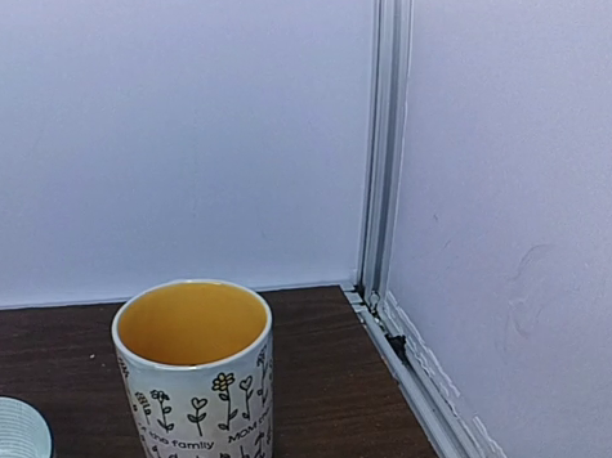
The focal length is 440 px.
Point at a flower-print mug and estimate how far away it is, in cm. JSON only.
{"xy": [193, 338], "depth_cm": 27.5}
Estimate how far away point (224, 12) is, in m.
0.387
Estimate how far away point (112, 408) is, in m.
0.322
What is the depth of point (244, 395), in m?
0.218
